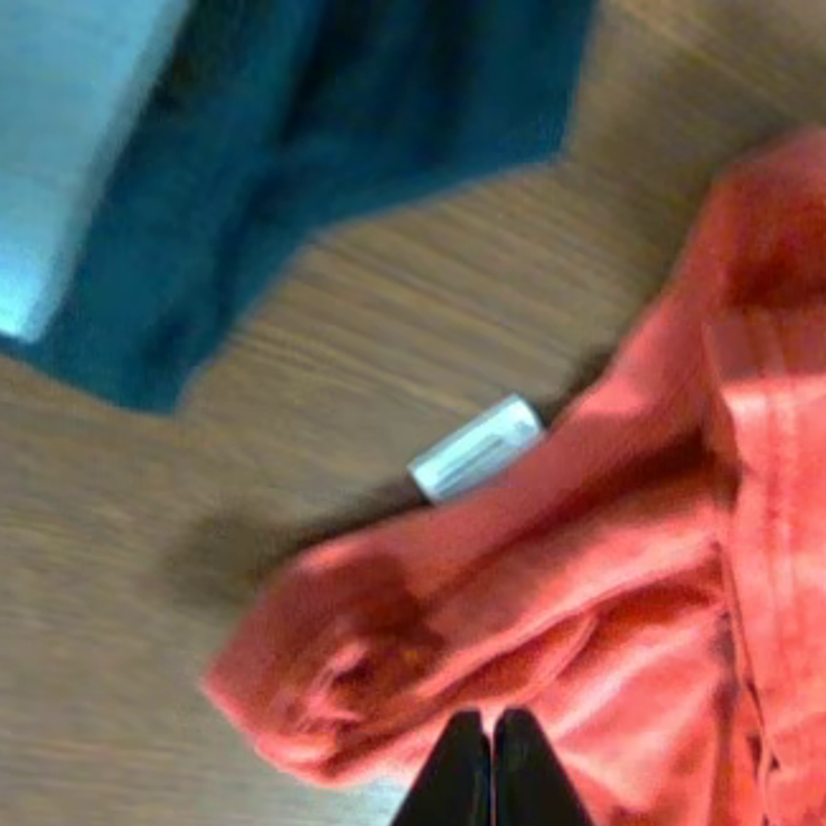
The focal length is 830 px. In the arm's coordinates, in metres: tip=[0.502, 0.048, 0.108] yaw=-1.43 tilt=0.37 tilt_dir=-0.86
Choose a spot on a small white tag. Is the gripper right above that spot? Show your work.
Small white tag: at (466, 458)
Where the gripper would land: (351, 483)
Error right in the image ≈ 0.029 m
Error up in the image ≈ 0.004 m
Image right, in the arm's axes = (cos(yaw), sin(yaw)) = (cos(-1.43), sin(-1.43)) = (0.140, -0.990)
Image up, in the arm's axes = (-sin(yaw), cos(yaw)) = (0.990, 0.140)
Move = error right * image right + error up * image up = 0.029 * (0.140, -0.990) + 0.004 * (0.990, 0.140) = (0.008, -0.028) m
Goal = tip + move = (0.502, 0.048) + (0.008, -0.028) = (0.510, 0.020) m
Length of the move = sqrt(0.008^2 + (-0.028)^2) = 0.029 m
Lined up (within 0.02 m)? 0.029 >= 0.02, so no
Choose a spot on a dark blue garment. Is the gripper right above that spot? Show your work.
Dark blue garment: at (336, 105)
Where the gripper would land: (351, 483)
Error right in the image ≈ -0.004 m
Error up in the image ≈ 0.081 m
Image right, in the arm's axes = (cos(yaw), sin(yaw)) = (cos(-1.43), sin(-1.43)) = (0.140, -0.990)
Image up, in the arm's axes = (-sin(yaw), cos(yaw)) = (0.990, 0.140)
Move = error right * image right + error up * image up = -0.004 * (0.140, -0.990) + 0.081 * (0.990, 0.140) = (0.080, 0.015) m
Goal = tip + move = (0.502, 0.048) + (0.080, 0.015) = (0.582, 0.063) m
Length of the move = sqrt(0.080^2 + 0.015^2) = 0.081 m
Lined up (within 0.02 m)? 0.081 >= 0.02, so no
